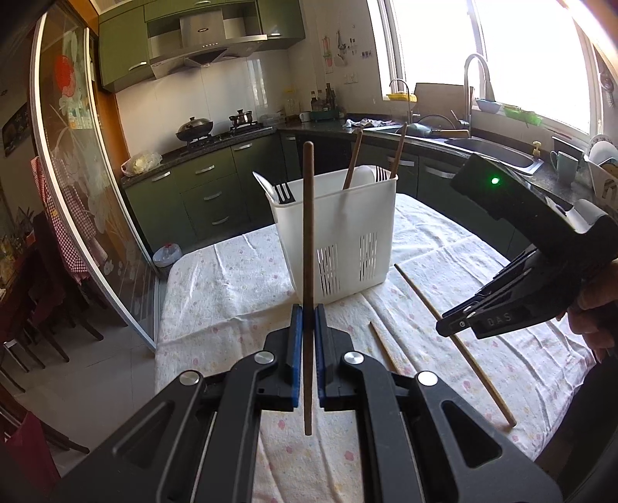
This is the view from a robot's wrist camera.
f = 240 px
Give the depth of the dark brown wooden chopstick located at x=307, y=247 relative to the camera. (in centimetres) Reply in plain English.
=> Looking through the camera, the dark brown wooden chopstick located at x=307, y=247 is about 11.4cm away.
How far does the white slotted plastic utensil caddy located at x=348, y=233 lie from the point of view of this shot in centimetres? Reply in plain English.
=> Judging by eye, the white slotted plastic utensil caddy located at x=348, y=233 is 26.6cm from the camera.
The fork located at x=284, y=192 is further than the point at x=338, y=423 by how much in centimetres? Reply in plain English.
=> From the camera, the fork located at x=284, y=192 is more distant than the point at x=338, y=423 by 8.4cm.
What's the 3D distance the white slotted plastic utensil caddy located at x=348, y=233 to the spoon located at x=264, y=184 in centimetres? Reply in plain English.
=> The vector from the white slotted plastic utensil caddy located at x=348, y=233 to the spoon located at x=264, y=184 has a length of 10.8cm.
Find the depth of the spoon located at x=264, y=184. (in centimetres) Reply in plain English.
=> The depth at the spoon located at x=264, y=184 is 24.3cm.
So how far away from us is the point at x=301, y=48 in this picture in centimetres? Reply in plain English.
=> The point at x=301, y=48 lies at roughly 165.3cm from the camera.
Depth to the flowery white tablecloth located at x=231, y=286, please. (in centimetres) Reply in plain English.
=> Looking through the camera, the flowery white tablecloth located at x=231, y=286 is about 38.3cm away.
